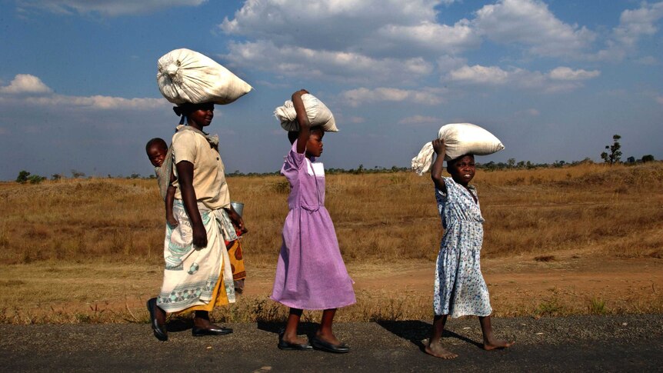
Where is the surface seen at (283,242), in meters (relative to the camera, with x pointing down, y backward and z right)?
(0.40, -4.06, -0.34)

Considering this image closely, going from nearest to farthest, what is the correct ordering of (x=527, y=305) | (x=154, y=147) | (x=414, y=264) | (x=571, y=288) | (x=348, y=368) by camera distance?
(x=348, y=368) < (x=154, y=147) < (x=527, y=305) < (x=571, y=288) < (x=414, y=264)

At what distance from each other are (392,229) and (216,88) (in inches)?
448

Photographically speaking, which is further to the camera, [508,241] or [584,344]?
[508,241]

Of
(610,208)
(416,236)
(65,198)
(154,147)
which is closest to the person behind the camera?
(154,147)

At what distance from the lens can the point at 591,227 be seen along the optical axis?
1409cm

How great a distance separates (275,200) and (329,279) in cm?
1699

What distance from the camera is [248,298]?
808 centimetres

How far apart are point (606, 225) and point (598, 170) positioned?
18.4m

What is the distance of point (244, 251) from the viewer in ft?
41.1

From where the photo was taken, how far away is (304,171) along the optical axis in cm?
396

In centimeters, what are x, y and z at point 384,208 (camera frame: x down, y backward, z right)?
(74, -1922, 179)

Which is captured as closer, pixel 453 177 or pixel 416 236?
pixel 453 177

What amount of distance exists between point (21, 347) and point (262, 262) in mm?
7618

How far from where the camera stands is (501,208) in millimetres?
18766

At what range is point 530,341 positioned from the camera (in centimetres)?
402

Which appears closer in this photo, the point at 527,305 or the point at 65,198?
the point at 527,305

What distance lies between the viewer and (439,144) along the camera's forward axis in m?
3.93

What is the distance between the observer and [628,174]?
90.2 ft

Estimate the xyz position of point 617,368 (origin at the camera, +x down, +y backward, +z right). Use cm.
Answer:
(111, -352, 175)

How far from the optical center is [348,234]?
1408 cm

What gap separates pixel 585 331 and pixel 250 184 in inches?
1152

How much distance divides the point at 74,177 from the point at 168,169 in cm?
3135
